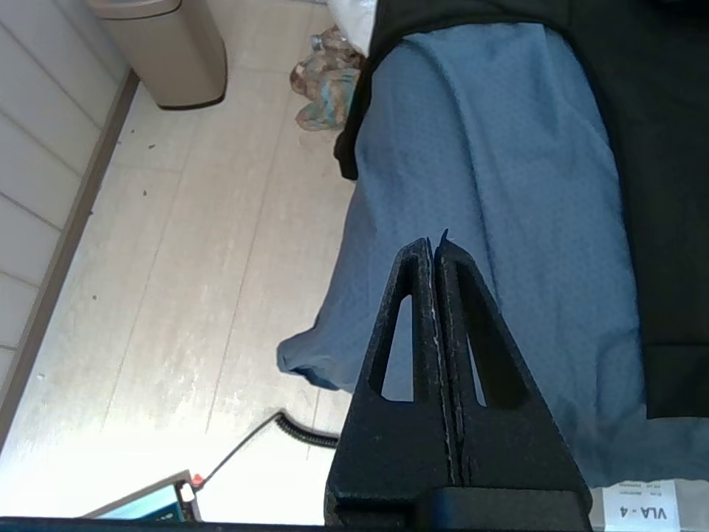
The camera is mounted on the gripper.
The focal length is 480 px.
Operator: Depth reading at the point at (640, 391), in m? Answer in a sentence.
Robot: Its depth is about 0.390 m.
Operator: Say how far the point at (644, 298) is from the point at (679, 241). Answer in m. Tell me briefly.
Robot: 0.058 m or so.
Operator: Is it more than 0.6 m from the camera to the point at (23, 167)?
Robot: yep
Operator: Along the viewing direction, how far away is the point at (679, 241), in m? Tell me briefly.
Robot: Looks like 0.385 m.
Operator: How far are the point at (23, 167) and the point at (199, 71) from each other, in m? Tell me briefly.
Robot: 0.411 m
